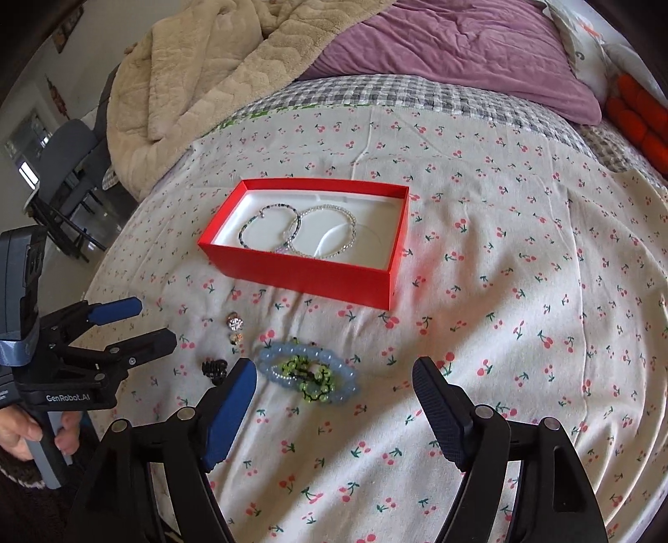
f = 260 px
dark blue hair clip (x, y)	Not in the image
depth of the red box	8 inches
